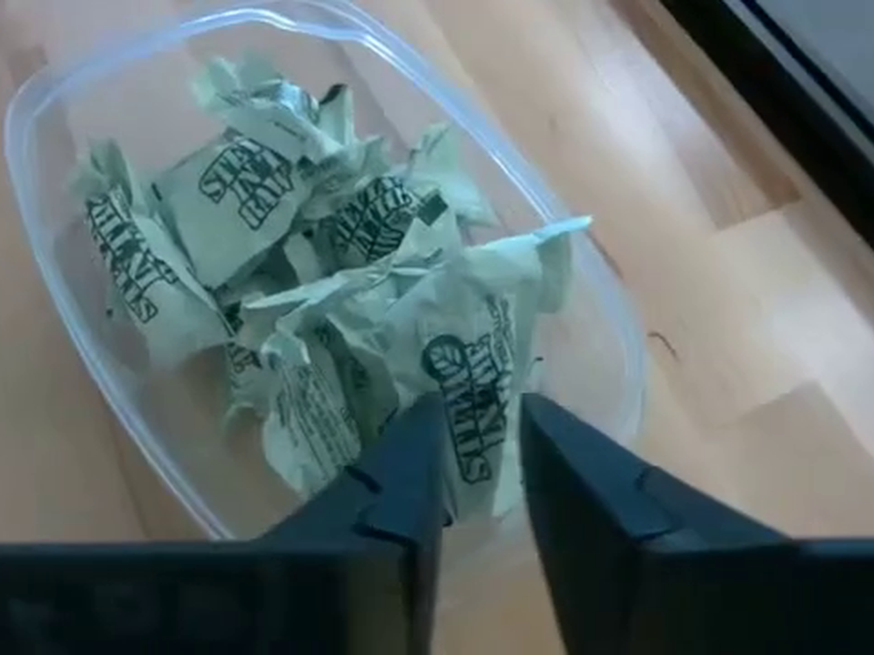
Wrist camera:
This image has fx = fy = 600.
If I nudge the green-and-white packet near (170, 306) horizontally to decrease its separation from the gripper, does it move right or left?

right

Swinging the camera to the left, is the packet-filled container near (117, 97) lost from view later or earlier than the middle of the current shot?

later

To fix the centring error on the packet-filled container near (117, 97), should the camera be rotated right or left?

left

